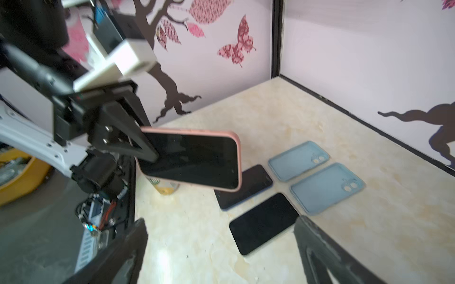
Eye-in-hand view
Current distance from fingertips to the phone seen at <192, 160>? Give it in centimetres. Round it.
approx. 11 cm
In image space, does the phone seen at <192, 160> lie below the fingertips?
no
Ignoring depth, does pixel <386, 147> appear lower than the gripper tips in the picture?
no
